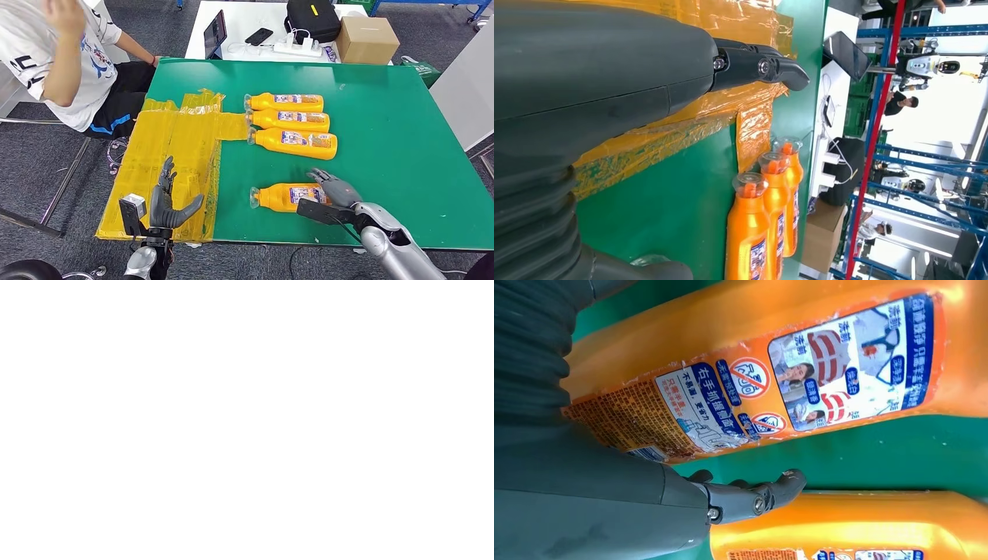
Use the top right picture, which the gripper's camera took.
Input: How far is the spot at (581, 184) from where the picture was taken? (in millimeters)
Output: 229 mm
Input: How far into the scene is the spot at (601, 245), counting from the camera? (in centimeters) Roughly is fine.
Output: 26 cm
